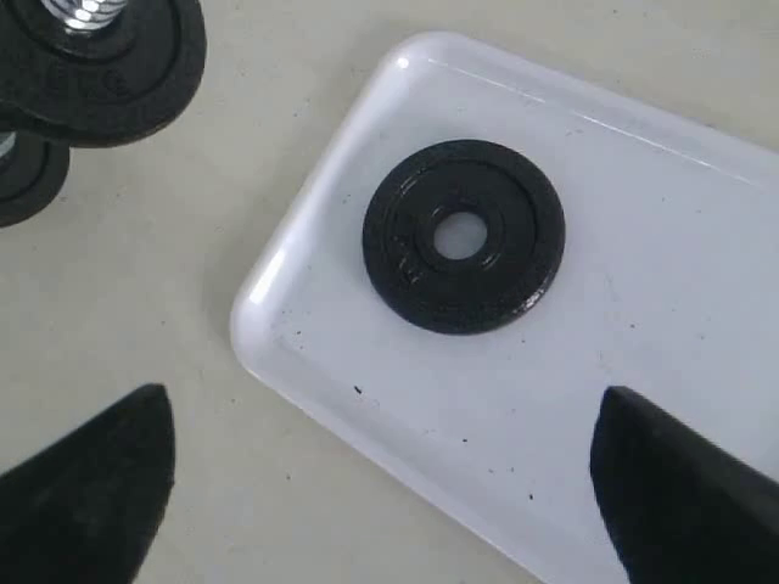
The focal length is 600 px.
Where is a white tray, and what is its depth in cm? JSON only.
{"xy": [659, 307], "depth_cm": 25.6}
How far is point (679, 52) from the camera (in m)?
0.28
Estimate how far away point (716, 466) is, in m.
0.09
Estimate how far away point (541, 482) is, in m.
0.25
